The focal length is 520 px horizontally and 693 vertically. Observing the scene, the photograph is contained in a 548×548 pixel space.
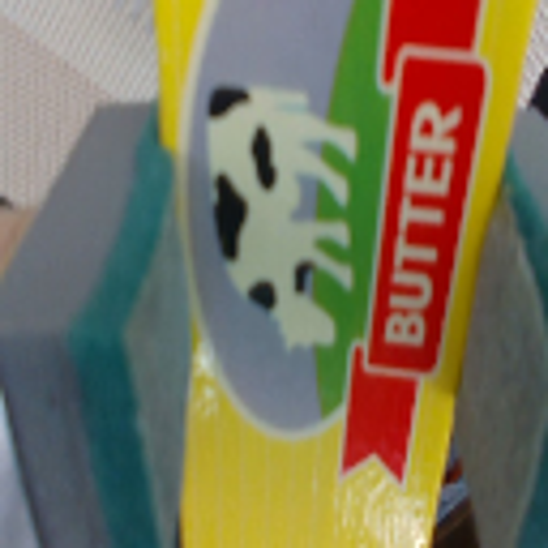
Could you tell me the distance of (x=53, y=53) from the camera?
0.18m

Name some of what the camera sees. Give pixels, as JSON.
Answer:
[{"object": "flat yellow butter packet", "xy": [323, 259]}]
